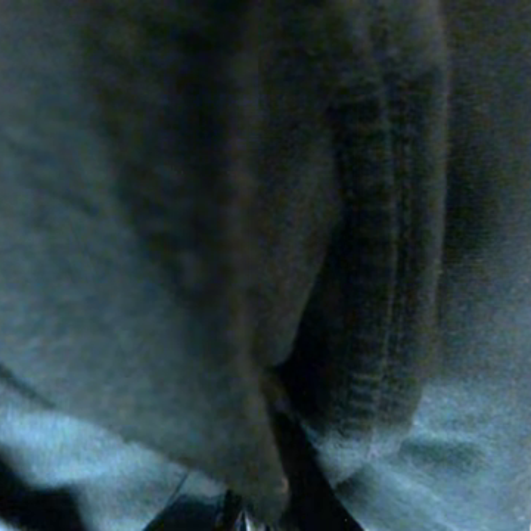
[INFO] gripper lateral delta to the black fabric located at [148, 205]: 20 mm to the left
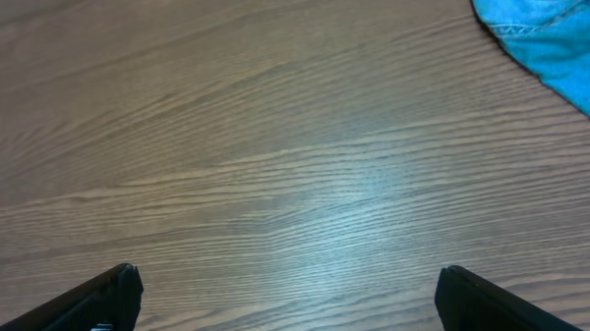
[INFO] gripper lateral delta to the sky-blue garment located at [545, 23]: 246 mm to the right
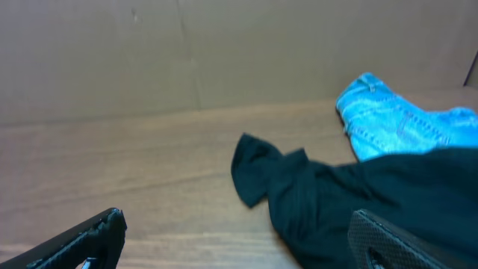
[INFO] gripper lateral delta to the black fabric located at [417, 189]: 227 mm to the right
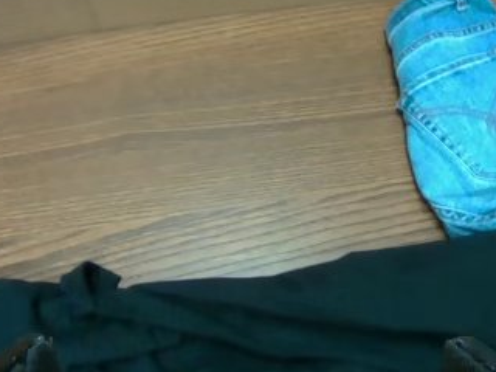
[INFO] gripper lateral delta to the black fabric located at [276, 366]: 23 mm to the right
